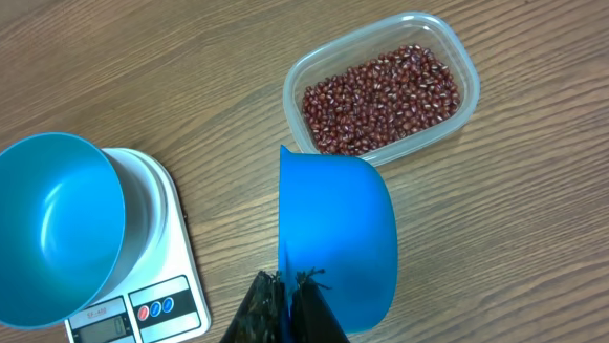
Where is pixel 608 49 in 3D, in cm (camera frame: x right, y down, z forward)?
(29.9, -12.0, 34.1)

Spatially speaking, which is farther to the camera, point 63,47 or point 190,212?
point 63,47

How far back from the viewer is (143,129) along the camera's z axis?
40.0 cm

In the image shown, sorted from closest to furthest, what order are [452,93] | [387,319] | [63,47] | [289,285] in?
[289,285] < [452,93] < [387,319] < [63,47]

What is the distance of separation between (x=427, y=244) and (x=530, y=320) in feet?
0.351

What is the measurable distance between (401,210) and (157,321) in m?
0.271

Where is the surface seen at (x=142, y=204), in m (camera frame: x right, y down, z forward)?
(-0.155, 0.031, 0.319)

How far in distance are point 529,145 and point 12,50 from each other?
653 mm

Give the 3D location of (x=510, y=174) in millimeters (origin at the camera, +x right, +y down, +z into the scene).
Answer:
(200, 3, 333)

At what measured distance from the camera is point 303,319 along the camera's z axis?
6.7 cm

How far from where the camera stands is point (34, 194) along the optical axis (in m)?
0.339

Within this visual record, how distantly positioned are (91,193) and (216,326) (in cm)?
19.2

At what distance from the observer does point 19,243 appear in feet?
1.089

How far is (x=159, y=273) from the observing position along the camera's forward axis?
343 millimetres

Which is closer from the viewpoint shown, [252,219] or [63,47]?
[252,219]

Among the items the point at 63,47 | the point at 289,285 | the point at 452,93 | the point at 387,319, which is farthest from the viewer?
the point at 63,47

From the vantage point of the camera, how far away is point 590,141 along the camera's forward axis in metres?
0.329

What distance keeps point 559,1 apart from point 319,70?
0.266m

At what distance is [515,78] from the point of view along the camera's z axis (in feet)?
1.146

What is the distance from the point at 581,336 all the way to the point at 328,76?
0.321m

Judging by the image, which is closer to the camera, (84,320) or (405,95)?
(405,95)

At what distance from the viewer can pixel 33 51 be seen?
0.448 metres

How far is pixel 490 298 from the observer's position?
12.48 inches
